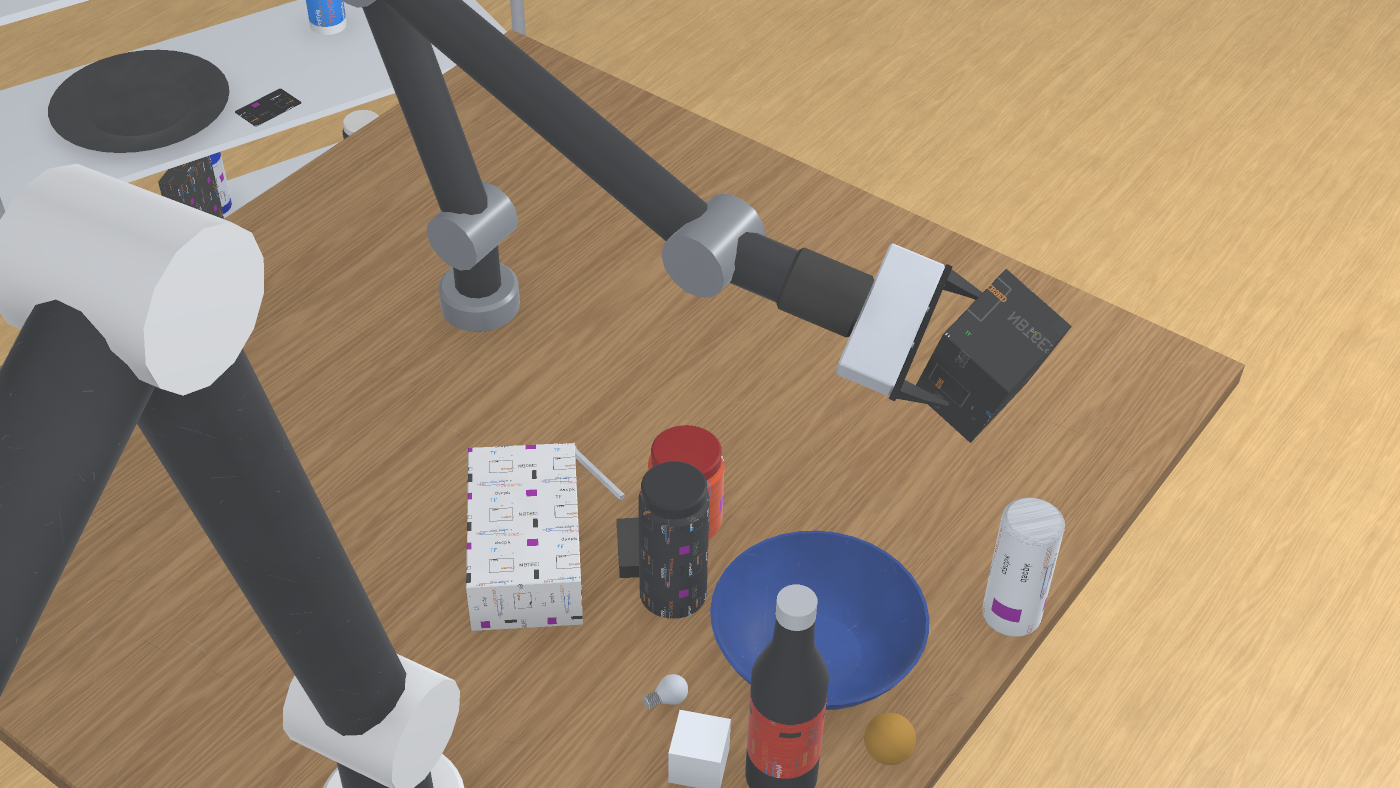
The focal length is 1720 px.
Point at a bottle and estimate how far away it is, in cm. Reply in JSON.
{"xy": [788, 698], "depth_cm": 130.4}
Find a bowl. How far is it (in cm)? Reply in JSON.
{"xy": [851, 613], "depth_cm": 153.7}
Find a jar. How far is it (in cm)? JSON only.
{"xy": [673, 539], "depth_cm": 145.4}
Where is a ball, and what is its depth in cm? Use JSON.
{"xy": [890, 738], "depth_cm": 140.6}
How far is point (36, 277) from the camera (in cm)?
81.8
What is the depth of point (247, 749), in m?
1.434
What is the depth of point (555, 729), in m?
1.453
